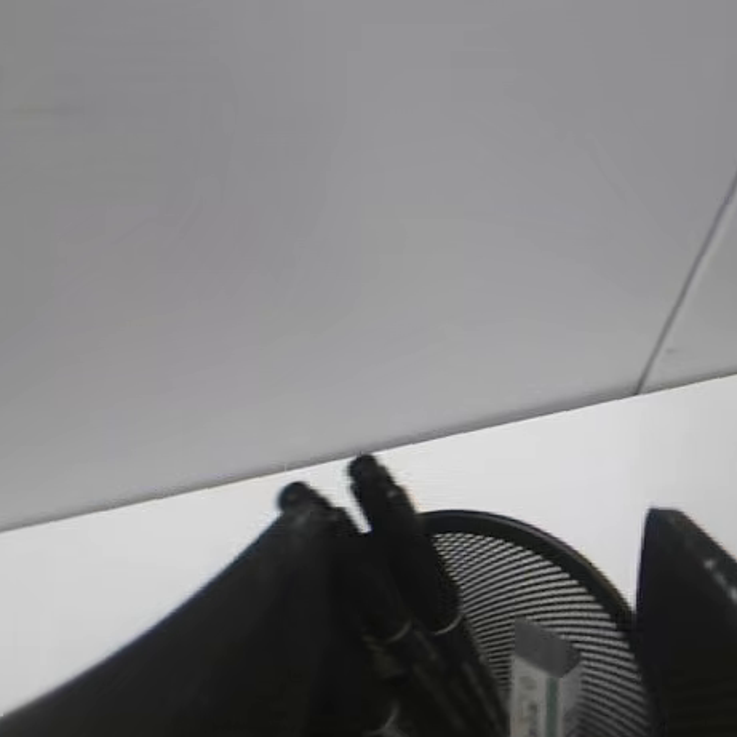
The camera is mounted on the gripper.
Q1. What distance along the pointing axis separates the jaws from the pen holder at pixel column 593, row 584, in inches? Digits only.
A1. 2.2

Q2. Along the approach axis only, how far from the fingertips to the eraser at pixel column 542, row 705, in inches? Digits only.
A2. 1.4

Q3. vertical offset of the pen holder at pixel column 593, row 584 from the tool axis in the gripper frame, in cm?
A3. 4.2 down

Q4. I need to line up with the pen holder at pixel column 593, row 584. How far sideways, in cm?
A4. 2.8 to the right

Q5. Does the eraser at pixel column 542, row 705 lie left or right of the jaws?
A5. right

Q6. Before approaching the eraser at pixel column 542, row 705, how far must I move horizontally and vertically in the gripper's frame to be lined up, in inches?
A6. 0.6 to the right / 2.3 down

